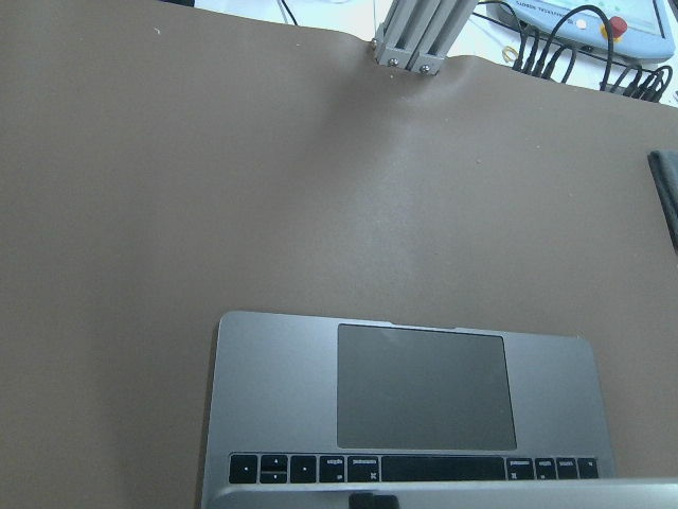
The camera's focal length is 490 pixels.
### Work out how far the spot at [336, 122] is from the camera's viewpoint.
0.440m.

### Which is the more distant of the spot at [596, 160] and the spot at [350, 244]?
The spot at [596, 160].

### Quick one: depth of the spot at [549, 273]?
0.441m.

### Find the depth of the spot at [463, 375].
0.373m.

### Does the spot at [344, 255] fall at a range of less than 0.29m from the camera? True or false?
False.

